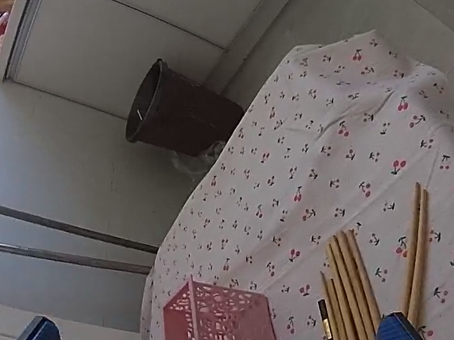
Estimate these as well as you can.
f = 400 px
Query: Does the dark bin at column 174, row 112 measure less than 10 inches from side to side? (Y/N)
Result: Y
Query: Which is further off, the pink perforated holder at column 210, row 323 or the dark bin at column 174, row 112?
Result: the dark bin
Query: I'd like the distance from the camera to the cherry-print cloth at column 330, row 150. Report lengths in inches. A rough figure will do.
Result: 16 inches
